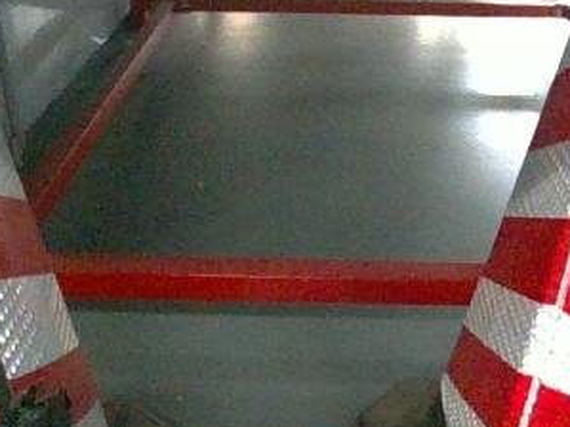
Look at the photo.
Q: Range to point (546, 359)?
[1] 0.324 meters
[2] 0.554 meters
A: [2] 0.554 meters
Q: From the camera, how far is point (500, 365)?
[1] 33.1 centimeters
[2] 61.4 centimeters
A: [2] 61.4 centimeters
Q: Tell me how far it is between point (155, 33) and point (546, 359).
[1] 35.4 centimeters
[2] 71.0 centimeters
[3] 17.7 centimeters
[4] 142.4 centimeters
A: [4] 142.4 centimeters
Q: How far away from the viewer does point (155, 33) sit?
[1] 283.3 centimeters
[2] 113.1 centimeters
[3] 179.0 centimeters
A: [3] 179.0 centimeters
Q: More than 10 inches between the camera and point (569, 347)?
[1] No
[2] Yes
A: [2] Yes
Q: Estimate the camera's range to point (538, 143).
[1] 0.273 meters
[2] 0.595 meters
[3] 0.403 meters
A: [2] 0.595 meters
